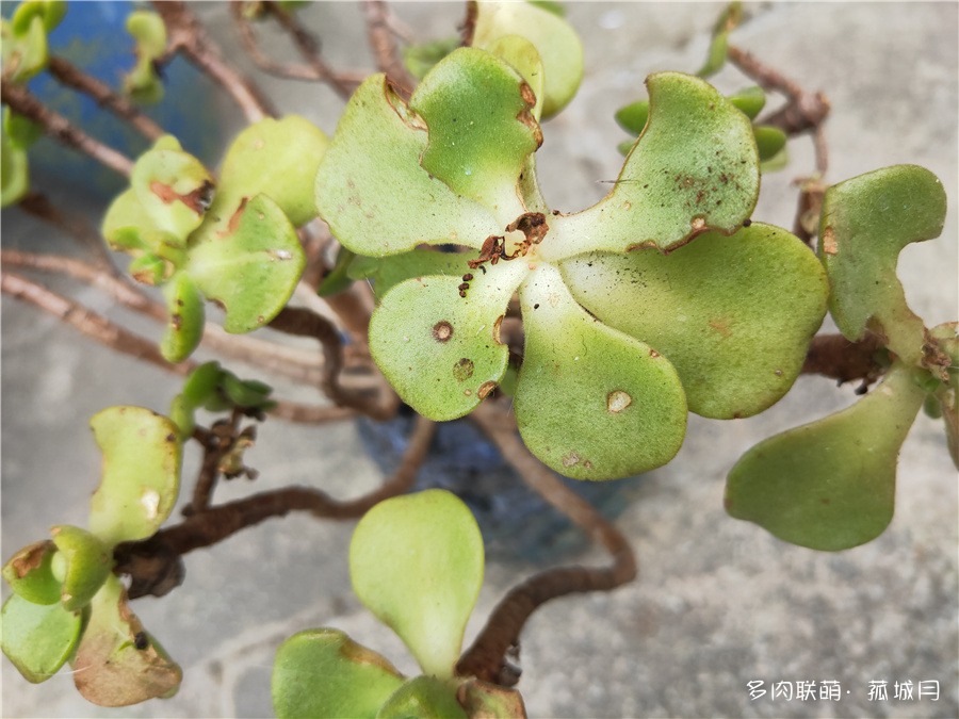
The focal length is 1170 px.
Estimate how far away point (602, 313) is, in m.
0.18
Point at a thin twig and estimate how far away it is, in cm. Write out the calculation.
Position in the image: (248, 512)
Opposite edges: (117, 570), (427, 448)
Size in the image = sqrt((427 - 117)**2 + (570 - 448)**2) = 333 px
Actual size ~ 6.3 cm
Depth = focal length * actual size / size in the image = 1170 * 6.3 / 333 = 22.1 cm
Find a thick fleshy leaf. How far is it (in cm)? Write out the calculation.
Position in the image: (714, 312)
Opposite edges: (565, 278), (814, 333)
Size in the image = sqrt((814 - 565)**2 + (333 - 278)**2) = 255 px
Actual size ~ 3.9 cm
Depth = focal length * actual size / size in the image = 1170 * 3.9 / 255 = 17.9 cm
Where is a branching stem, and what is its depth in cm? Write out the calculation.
Position in the image: (546, 581)
Opposite edges: (507, 410), (511, 685)
Size in the image = sqrt((511 - 507)**2 + (685 - 410)**2) = 275 px
Actual size ~ 5.8 cm
Depth = focal length * actual size / size in the image = 1170 * 5.8 / 275 = 24.7 cm
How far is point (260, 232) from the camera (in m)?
0.20
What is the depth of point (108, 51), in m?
0.39
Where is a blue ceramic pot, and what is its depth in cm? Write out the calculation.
Position in the image: (496, 490)
Opposite edges: (359, 426), (587, 539)
Size in the image = sqrt((587 - 359)**2 + (539 - 426)**2) = 254 px
Actual size ~ 6.8 cm
Depth = focal length * actual size / size in the image = 1170 * 6.8 / 254 = 31.3 cm
